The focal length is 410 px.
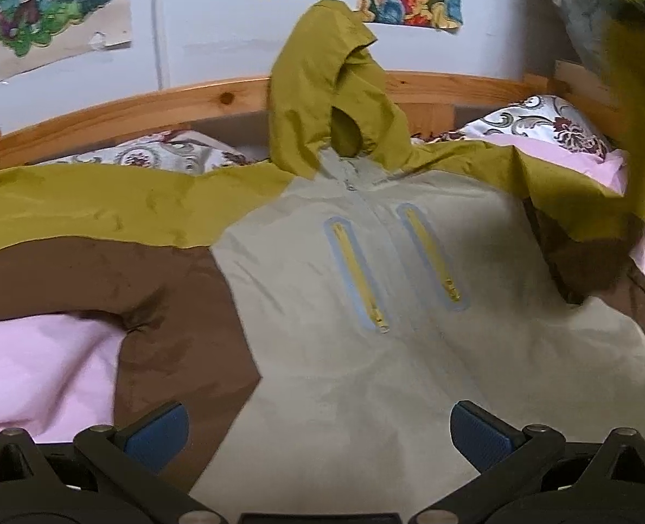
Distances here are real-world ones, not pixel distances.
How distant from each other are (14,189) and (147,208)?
154 mm

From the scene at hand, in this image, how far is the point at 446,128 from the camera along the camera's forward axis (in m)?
0.678

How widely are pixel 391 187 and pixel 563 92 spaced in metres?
0.491

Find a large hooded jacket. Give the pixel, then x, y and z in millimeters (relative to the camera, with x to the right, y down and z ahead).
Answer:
(369, 269), at (49, 8, 427)

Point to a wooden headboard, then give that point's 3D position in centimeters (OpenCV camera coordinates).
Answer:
[185,101], at (-19.9, -24.1, 54.0)

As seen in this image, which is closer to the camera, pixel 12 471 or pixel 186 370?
pixel 12 471

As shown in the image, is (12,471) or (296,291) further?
(296,291)

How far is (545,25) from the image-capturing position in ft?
2.220

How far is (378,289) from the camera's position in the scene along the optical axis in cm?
41.0

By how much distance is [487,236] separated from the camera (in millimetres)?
456

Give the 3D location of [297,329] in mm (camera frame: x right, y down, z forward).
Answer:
(-23, 60, 356)

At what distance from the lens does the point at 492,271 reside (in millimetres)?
425

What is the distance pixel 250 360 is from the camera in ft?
1.077

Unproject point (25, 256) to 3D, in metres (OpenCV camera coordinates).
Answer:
(-0.249, -0.012, 0.275)

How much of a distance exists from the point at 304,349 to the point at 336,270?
0.352ft

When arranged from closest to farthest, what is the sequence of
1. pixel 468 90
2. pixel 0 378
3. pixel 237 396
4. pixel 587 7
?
pixel 0 378
pixel 237 396
pixel 587 7
pixel 468 90

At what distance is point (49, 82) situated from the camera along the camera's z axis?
49.8 centimetres

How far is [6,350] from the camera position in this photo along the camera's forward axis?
0.706 feet

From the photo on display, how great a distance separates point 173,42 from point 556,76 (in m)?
0.742
